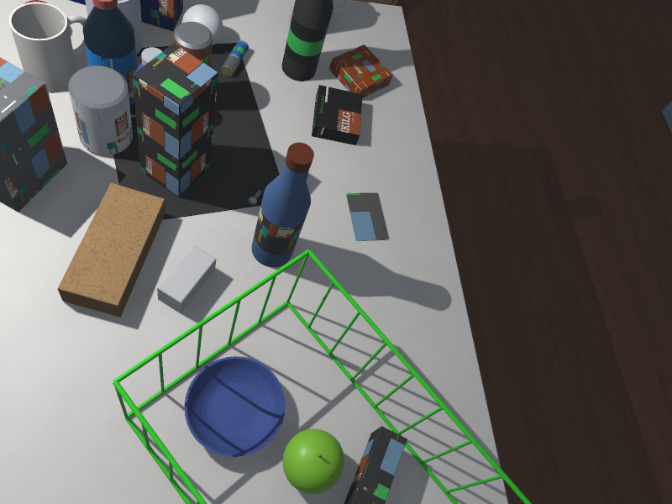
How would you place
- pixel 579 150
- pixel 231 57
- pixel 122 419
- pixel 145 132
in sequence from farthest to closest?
pixel 579 150 > pixel 231 57 > pixel 145 132 > pixel 122 419

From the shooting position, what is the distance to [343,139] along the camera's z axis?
0.975 metres

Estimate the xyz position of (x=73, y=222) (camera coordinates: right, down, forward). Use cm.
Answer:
(-35.8, -4.1, 80.8)

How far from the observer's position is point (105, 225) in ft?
2.529

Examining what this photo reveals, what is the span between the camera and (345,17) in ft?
3.694

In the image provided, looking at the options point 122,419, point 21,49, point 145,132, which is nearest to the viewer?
point 122,419

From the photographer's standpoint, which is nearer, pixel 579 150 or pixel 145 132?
pixel 145 132

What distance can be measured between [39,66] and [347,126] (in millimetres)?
461

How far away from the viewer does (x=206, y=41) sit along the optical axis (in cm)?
83.4

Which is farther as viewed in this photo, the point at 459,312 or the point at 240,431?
the point at 459,312

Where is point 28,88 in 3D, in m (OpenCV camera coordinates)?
(-0.361, -0.192, 0.695)

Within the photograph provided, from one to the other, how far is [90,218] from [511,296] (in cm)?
154.9

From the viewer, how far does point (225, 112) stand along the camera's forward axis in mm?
953

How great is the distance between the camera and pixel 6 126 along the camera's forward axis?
0.680 meters

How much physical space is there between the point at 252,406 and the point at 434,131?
1.761m

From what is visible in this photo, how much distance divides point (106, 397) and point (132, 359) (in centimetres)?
5.5

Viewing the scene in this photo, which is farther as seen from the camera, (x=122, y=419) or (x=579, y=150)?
(x=579, y=150)

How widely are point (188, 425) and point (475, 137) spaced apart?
6.278 feet

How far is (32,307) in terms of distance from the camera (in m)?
0.743

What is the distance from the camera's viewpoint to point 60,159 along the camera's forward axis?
0.821 m

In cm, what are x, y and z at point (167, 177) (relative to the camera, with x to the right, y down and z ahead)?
(-23.7, -10.5, 83.5)

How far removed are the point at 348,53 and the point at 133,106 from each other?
379 mm

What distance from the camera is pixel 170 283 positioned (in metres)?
0.759
